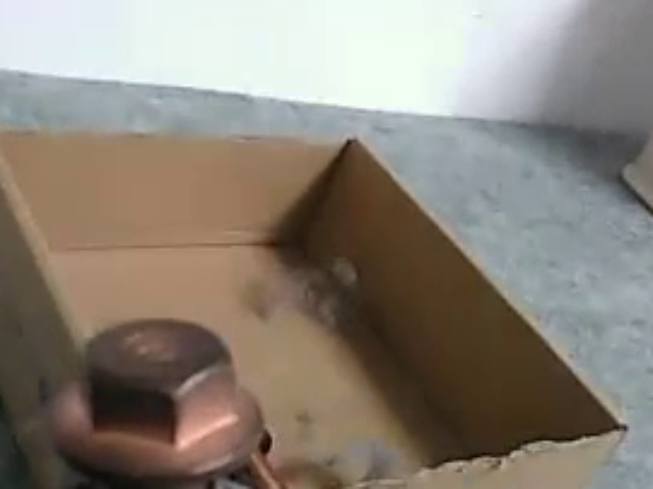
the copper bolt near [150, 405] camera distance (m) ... 0.109
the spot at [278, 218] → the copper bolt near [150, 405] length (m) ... 0.308
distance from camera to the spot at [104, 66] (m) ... 0.492
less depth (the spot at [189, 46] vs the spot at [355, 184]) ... spot at [355, 184]
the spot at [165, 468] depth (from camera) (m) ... 0.109
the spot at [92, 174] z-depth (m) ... 0.357
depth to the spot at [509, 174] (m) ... 0.570
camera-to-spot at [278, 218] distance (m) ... 0.416
